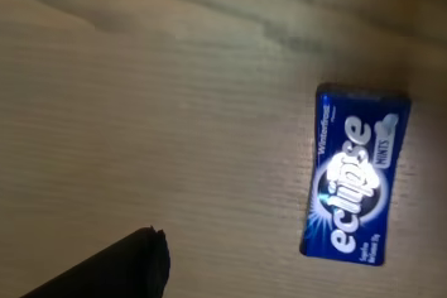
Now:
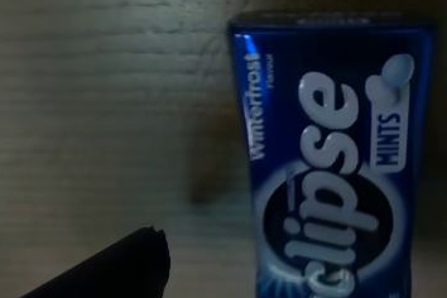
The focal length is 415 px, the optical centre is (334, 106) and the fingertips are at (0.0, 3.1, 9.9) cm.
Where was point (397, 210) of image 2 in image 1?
[383, 187]
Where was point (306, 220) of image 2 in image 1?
[339, 186]
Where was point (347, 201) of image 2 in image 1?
[360, 179]
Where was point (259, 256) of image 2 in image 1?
[312, 203]
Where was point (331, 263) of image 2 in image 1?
[348, 211]
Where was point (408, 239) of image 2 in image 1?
[388, 203]
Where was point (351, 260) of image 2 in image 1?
[358, 211]
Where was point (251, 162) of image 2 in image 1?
[318, 154]
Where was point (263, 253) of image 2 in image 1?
[315, 201]
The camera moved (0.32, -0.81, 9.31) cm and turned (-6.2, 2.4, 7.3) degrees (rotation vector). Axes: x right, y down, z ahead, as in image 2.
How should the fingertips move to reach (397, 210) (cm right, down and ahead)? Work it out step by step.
Same point in image 1: (383, 187)
Lens distortion: small
With the camera's turn undone = (383, 187) rotated by (6.2, -2.4, -7.3) degrees = (372, 135)
Parallax in y = 135 - 210 = -75 px
Pixels from centre = 135 - 106 = 29 px
Depth = (focal length * move down - pixels from centre * move ahead) / parallax = (415 * (-0.81) - 29 * 9.31) / (-75) = (-336.15 - 269.99) / (-75) = -606.14 / (-75) = 8.1 cm
Right of the camera = (x - centre x) * depth / focal length = (397 - 334) * 8.1 / 415 = 1.2 cm
Down from the camera = (y - centre y) * depth / focal length = (210 - 106) * 8.1 / 415 = 2.0 cm
From the fingertips = (right, down, depth) - fingertips = (1.2, 2.0, 8.1) - (0.0, 3.1, 9.9) = (1.2, -1.1, -1.8) cm
Between the fingers? maybe
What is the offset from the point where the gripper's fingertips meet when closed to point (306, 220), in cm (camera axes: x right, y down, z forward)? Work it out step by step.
Same point in image 1: (339, 186)
Lens distortion: small
With the camera's turn undone = (339, 186) rotated by (6.2, -2.4, -7.3) degrees = (329, 140)
Parallax in y = 140 - 220 = -80 px
Pixels from centre = 140 - 106 = 34 px
Depth = (focal length * move down - pixels from centre * move ahead) / parallax = (415 * (-0.81) - 34 * 9.31) / (-80) = (-336.15 - 316.54) / (-80) = -652.69 / (-80) = 8.2 cm
Right of the camera = (x - centre x) * depth / focal length = (306 - 334) * 8.2 / 415 = -0.6 cm
Down from the camera = (y - centre y) * depth / focal length = (220 - 106) * 8.2 / 415 = 2.3 cm
From the fingertips = (right, down, depth) - fingertips = (-0.6, 2.3, 8.2) - (0.0, 3.1, 9.9) = (-0.6, -0.8, -1.7) cm
Between the fingers? maybe
